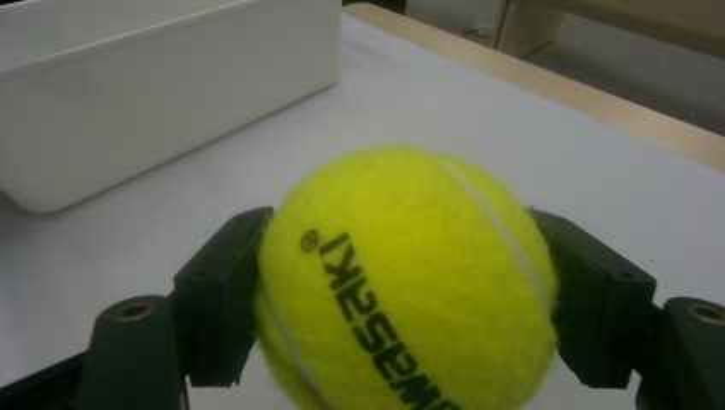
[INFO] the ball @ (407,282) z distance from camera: 6 centimetres
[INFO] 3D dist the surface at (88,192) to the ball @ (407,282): 27 centimetres
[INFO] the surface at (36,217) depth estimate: 24 centimetres
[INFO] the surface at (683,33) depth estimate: 124 centimetres
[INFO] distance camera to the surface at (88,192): 25 centimetres
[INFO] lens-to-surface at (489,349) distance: 6 centimetres
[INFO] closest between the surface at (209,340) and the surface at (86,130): The surface at (209,340)
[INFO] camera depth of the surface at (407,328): 6 centimetres
